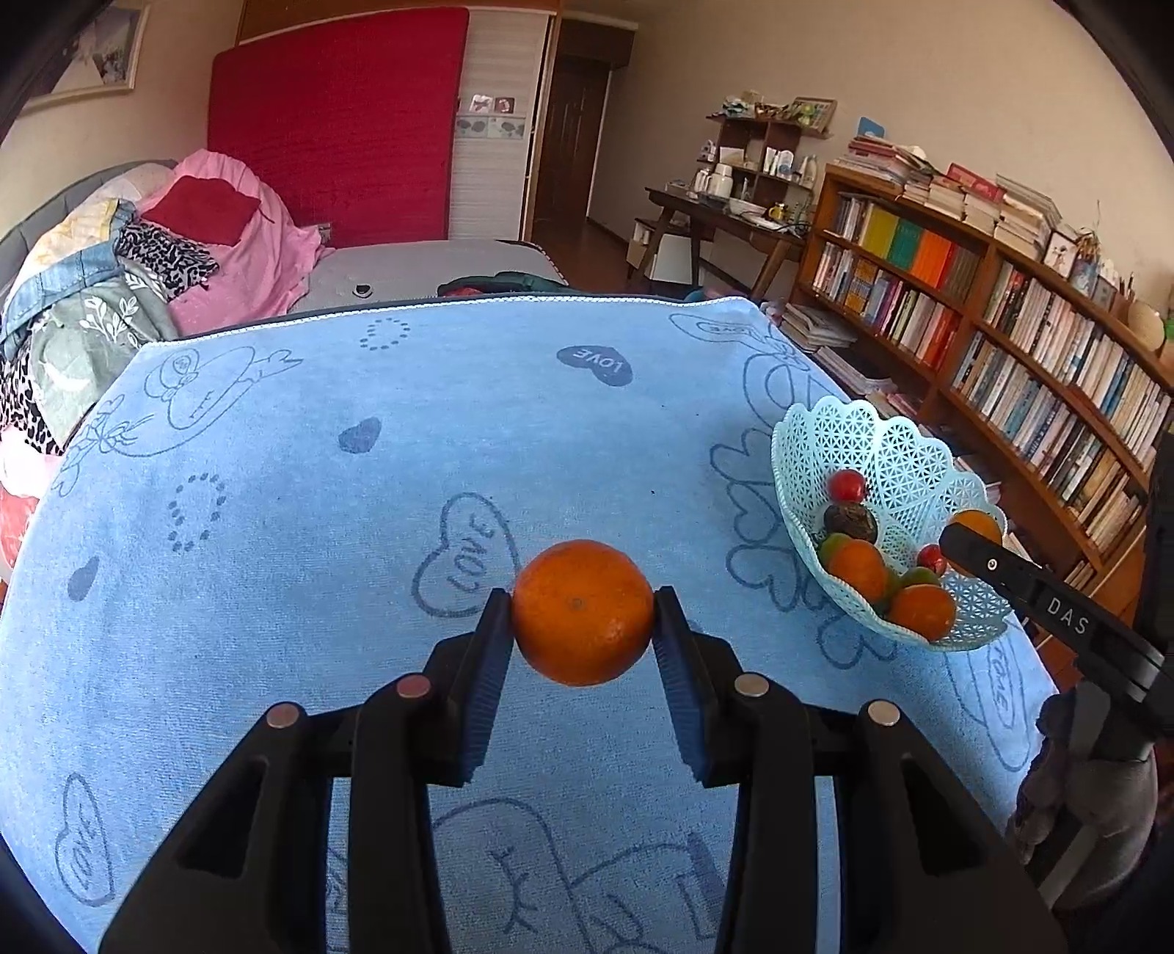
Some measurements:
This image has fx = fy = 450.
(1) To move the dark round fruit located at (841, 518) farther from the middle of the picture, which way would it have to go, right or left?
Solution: right
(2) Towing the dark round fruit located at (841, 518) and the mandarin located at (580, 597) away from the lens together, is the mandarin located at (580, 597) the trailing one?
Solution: yes
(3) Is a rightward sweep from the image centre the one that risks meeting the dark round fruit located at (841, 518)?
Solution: yes
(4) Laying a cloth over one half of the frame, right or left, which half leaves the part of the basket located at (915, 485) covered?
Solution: right
